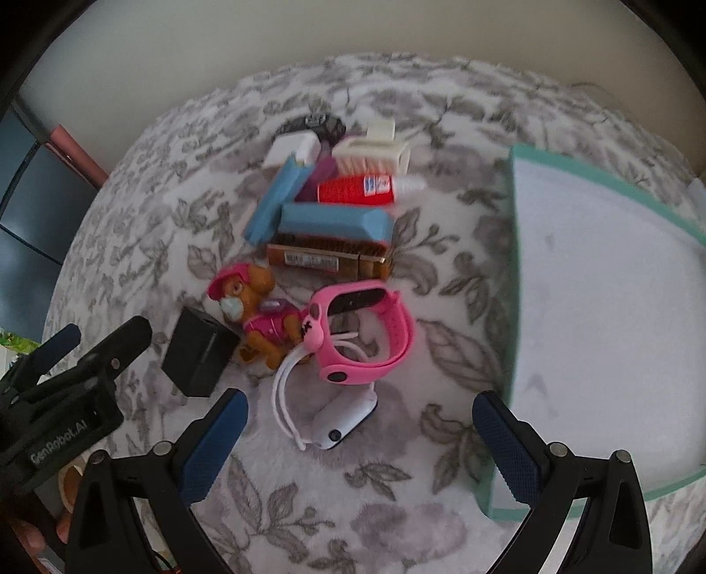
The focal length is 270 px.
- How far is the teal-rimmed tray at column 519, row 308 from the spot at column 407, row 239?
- approx. 0.086m
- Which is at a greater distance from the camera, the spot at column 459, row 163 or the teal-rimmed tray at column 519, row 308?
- the spot at column 459, row 163
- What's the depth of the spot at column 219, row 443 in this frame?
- approx. 0.076m
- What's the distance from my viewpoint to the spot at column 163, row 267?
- approx. 0.219m
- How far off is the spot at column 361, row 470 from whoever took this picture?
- approx. 0.135m
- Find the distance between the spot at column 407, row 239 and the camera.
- approx. 0.173m
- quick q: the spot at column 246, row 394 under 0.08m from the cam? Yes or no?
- no
